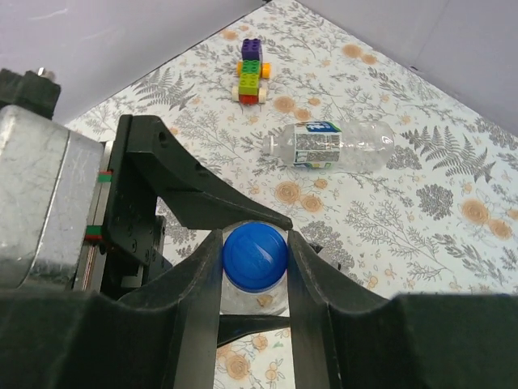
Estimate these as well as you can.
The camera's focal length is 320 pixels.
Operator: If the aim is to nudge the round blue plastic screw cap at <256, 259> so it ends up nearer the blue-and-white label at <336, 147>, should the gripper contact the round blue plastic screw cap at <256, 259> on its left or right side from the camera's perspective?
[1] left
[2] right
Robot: [1]
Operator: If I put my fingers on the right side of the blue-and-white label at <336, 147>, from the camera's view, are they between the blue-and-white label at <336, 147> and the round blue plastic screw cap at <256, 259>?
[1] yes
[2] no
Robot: [2]
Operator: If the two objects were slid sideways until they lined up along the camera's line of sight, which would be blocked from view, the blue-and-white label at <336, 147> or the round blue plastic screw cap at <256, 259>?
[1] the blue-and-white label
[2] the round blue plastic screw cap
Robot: [1]
